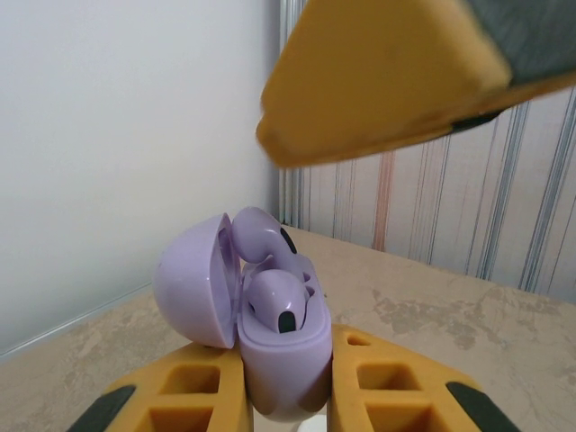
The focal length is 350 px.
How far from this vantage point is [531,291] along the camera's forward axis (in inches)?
25.93

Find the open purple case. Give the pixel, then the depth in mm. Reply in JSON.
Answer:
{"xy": [281, 364], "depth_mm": 66}

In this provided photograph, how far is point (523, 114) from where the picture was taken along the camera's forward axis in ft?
1.964

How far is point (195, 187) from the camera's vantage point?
0.762m

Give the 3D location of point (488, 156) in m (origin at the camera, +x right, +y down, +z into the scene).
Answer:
(0.378, -0.107, 0.646)

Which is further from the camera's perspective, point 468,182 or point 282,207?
point 282,207

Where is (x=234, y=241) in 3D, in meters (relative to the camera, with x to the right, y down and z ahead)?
(-0.013, 0.007, 0.092)

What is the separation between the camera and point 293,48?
0.066 m

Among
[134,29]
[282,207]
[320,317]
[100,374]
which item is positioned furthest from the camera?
[282,207]

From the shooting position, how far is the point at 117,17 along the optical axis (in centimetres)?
55.3

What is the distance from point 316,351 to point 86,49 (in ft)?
2.032

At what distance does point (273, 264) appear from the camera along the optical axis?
0.297 ft

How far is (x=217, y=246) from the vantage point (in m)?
0.077

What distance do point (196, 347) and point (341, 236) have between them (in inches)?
32.40

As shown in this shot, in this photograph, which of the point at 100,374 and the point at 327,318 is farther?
the point at 100,374

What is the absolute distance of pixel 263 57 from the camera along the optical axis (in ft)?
2.753

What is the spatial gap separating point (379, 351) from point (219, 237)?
4.3 centimetres

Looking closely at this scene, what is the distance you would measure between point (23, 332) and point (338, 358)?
25.82 inches
